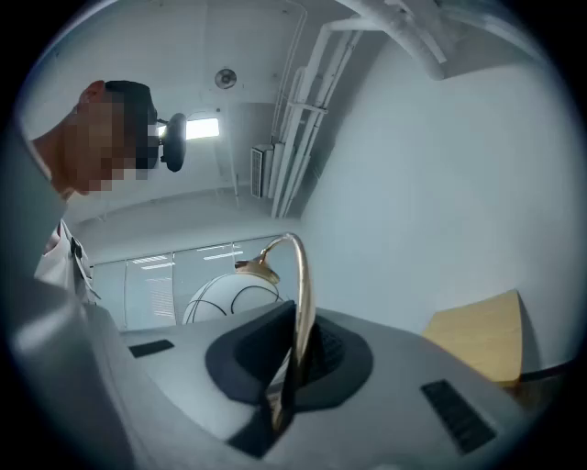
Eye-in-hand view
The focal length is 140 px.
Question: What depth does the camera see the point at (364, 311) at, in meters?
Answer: 1.509 meters

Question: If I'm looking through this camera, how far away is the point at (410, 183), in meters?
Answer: 0.861 meters

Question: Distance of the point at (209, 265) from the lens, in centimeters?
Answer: 213.2 centimeters

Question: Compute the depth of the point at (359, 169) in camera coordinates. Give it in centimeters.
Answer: 132.0 centimeters

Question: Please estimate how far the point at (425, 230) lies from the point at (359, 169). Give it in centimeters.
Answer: 88.1 centimeters

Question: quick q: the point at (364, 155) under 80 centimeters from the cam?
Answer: no

